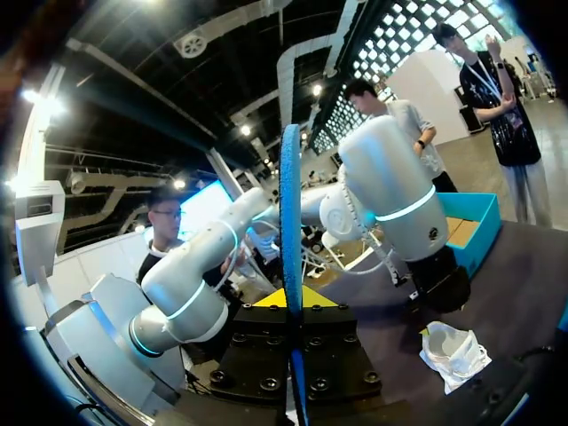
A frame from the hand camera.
Operator: Guess how far the point at (421, 311) is from the lens. In centimetres, please. Just the number.
Robot: 43.5
Operator: Depth check: which is nearer the camera, the point at (399, 80) or the point at (443, 238)?
Robot: point at (443, 238)
Operator: What's the camera's distance to the point at (202, 305)? In centimetres, please. Just the number.
Robot: 29.9
Operator: Give the depth of the point at (247, 164) relative to the camera. In centimetres, please. Just the number.
Robot: 708.6
Operator: Which would the camera see as farther away: the point at (401, 241) or the point at (185, 328)?
Robot: point at (185, 328)
